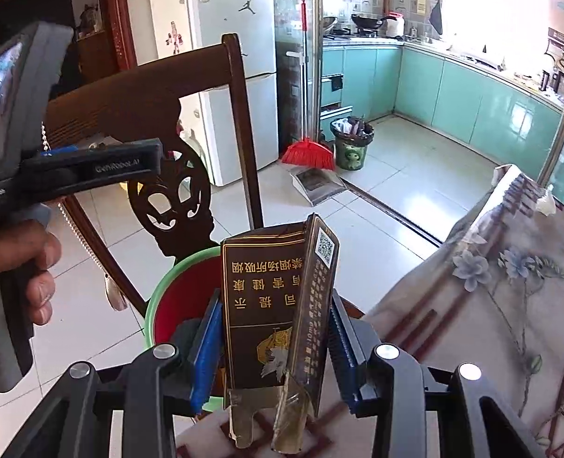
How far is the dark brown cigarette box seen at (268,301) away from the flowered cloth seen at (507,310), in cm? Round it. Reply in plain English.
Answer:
The flowered cloth seen at (507,310) lies at a distance from the dark brown cigarette box seen at (268,301) of about 31cm.
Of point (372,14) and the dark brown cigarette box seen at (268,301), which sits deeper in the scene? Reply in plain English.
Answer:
Between the dark brown cigarette box seen at (268,301) and point (372,14), the one that lies farther from the camera is point (372,14).
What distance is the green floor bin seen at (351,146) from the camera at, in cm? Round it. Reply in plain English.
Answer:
In camera coordinates, the green floor bin seen at (351,146) has a depth of 167cm.
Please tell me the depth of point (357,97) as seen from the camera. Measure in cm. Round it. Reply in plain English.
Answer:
In camera coordinates, point (357,97) has a depth of 207cm.
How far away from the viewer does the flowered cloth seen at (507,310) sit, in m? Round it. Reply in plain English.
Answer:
The distance between the lens and the flowered cloth seen at (507,310) is 0.25m.
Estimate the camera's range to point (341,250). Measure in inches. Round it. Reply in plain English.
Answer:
Point (341,250) appears at a camera distance of 52in.
